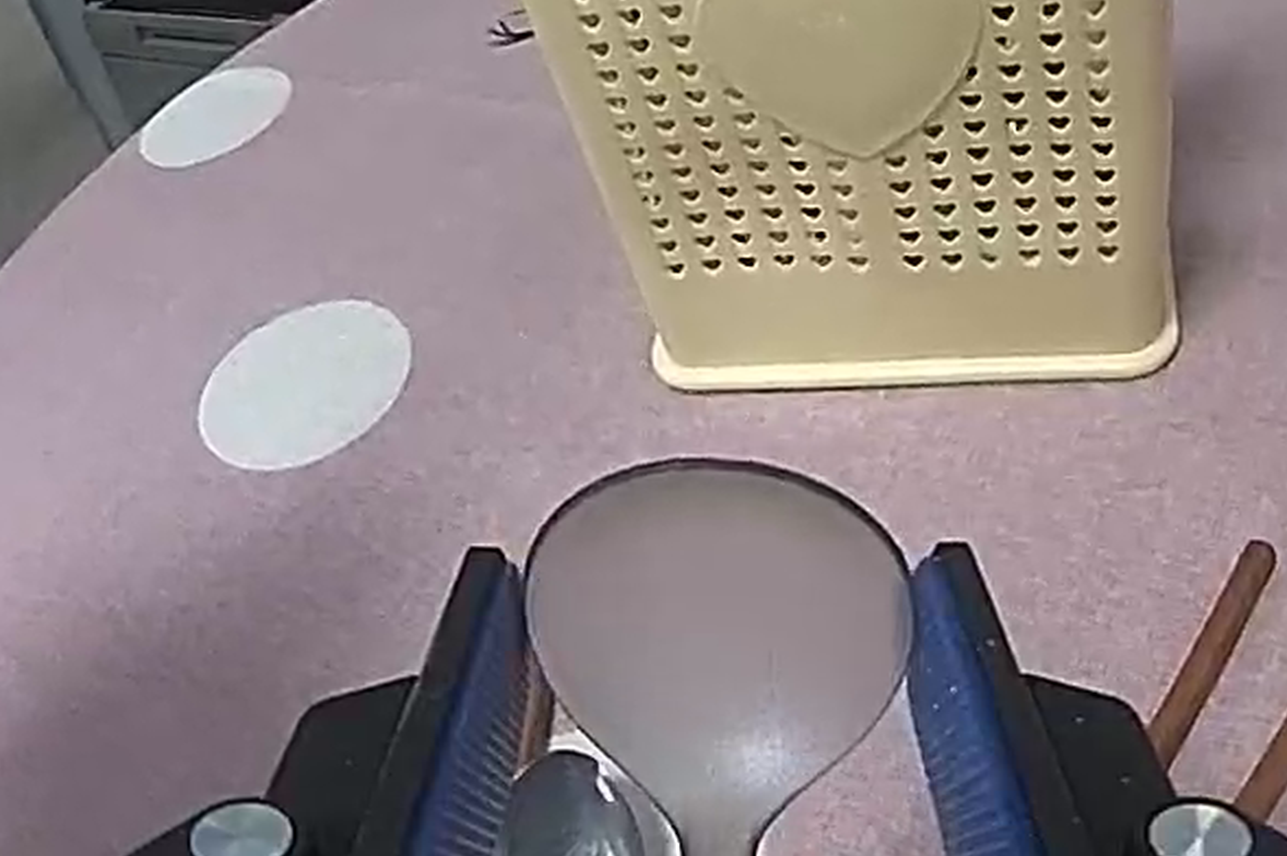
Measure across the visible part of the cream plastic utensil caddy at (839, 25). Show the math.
Real size ≈ 13.0 cm
Edge pixels: (536, 36), (1169, 15)
Size in pixels = √((1169 − 536)² + (36 − 15)²) = 633 px
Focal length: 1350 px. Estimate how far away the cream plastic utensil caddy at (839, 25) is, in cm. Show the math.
Distance = focal length × real size ÷ size in pixels = 1350 × 13.0 ÷ 633 = 27.7 cm
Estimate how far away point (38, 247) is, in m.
0.482
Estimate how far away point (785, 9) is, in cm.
26.3
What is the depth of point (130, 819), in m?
0.268
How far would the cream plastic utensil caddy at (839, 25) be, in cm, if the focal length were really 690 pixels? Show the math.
Distance = focal length × real size ÷ size in pixels = 690 × 13.0 ÷ 633 = 14.2 cm
